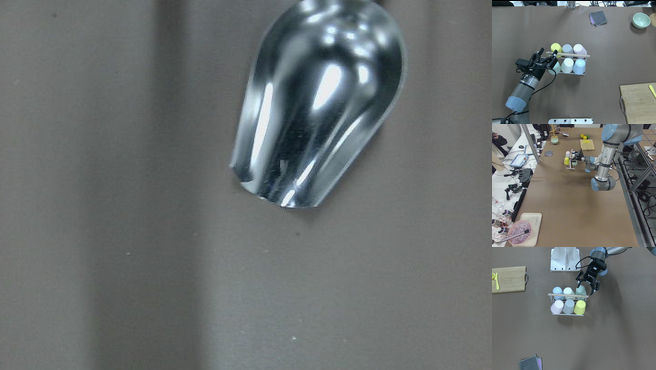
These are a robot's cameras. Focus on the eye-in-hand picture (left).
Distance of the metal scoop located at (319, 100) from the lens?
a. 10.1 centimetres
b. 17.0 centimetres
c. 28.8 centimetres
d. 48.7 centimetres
c.
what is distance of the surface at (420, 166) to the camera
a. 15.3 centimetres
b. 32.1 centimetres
b.
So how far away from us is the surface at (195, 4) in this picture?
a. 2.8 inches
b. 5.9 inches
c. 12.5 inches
c.
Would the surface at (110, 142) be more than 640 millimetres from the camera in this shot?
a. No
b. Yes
a.
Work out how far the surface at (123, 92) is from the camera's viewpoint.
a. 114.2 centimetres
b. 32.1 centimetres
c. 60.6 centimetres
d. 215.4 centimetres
b.
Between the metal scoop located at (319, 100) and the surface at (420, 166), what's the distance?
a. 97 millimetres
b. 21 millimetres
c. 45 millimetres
a.
